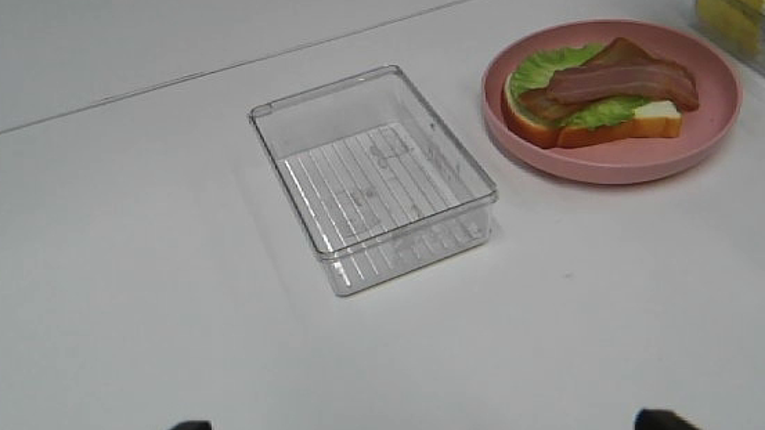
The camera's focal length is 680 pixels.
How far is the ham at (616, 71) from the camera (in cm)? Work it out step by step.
True size: about 10.7 cm
Opposite edges: (563, 69), (691, 75)
Apparent size = sqrt((691 - 563)^2 + (75 - 69)^2) = 128 px
Depth = focal length * true size / apparent size = 680 * 10.7 / 128 = 56.8 cm
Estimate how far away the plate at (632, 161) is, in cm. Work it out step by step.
True size: about 20.4 cm
Opposite edges: (483, 101), (740, 101)
Apparent size = 740 - 483 = 257 px
Depth = focal length * true size / apparent size = 680 * 20.4 / 257 = 54.0 cm
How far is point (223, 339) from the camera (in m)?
0.46
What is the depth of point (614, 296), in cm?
46.0
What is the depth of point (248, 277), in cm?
49.8
